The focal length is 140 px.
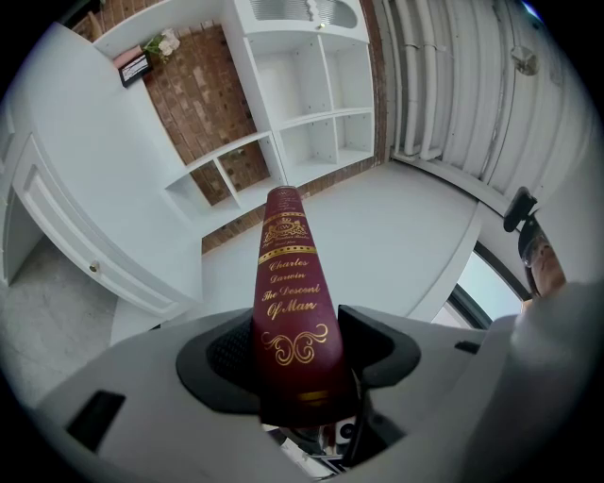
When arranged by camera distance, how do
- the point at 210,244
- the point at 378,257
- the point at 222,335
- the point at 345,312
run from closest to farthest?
1. the point at 222,335
2. the point at 345,312
3. the point at 378,257
4. the point at 210,244

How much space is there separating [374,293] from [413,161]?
150.3 cm

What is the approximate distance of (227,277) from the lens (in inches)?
32.21

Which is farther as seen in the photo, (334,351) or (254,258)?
(254,258)

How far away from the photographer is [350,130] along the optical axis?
822mm

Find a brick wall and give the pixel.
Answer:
(192, 104)

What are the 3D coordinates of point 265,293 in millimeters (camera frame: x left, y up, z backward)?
(25, -39, -97)

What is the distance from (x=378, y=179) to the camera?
3.886ft

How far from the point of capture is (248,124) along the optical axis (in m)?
0.647

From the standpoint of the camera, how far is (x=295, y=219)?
0.437ft

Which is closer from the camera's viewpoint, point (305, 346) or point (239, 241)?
point (305, 346)

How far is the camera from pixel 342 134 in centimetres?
87.4

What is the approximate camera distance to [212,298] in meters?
0.745

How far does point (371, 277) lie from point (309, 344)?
68.3 cm

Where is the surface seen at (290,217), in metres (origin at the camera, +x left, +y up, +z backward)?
(0.010, 0.021, -0.134)

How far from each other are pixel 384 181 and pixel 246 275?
136.6 centimetres

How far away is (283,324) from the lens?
7.9 cm

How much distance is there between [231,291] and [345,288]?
0.629m
